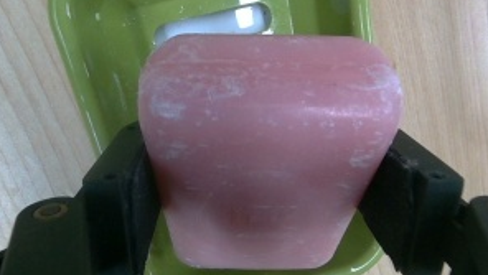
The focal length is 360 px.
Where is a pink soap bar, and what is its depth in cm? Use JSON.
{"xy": [269, 109], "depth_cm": 6.5}
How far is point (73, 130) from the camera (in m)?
0.140
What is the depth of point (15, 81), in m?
0.133
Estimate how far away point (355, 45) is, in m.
0.070
